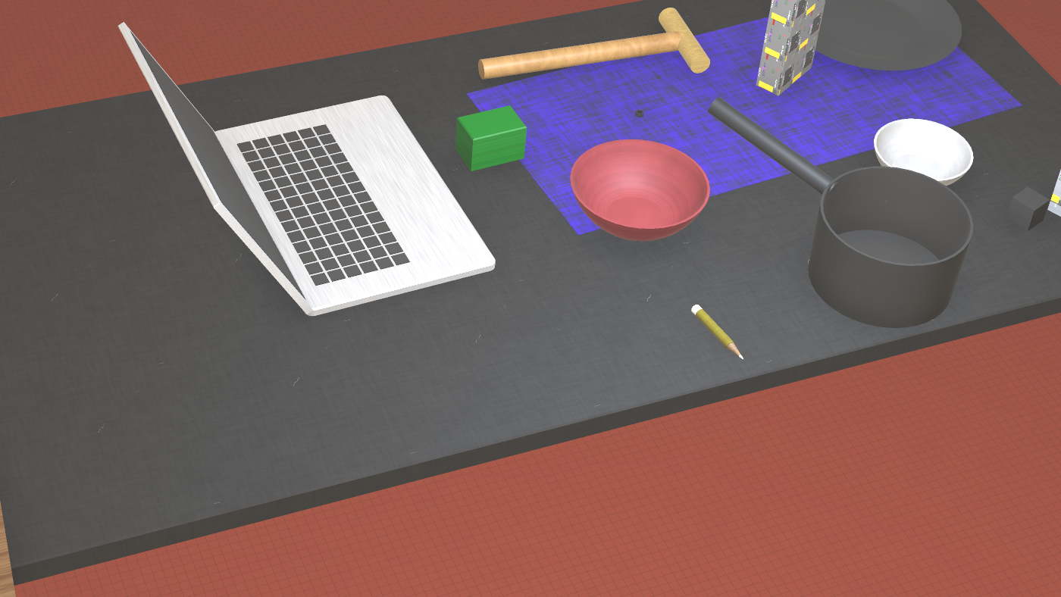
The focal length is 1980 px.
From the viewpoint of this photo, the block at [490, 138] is 2.32 meters away.
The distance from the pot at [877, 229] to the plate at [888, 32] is 0.41 meters.
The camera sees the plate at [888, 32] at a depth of 2.61 meters.
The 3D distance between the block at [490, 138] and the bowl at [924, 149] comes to 0.54 meters.
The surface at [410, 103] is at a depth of 2.43 meters.
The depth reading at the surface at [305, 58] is 3.55 meters.
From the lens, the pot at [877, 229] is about 2.31 meters away.
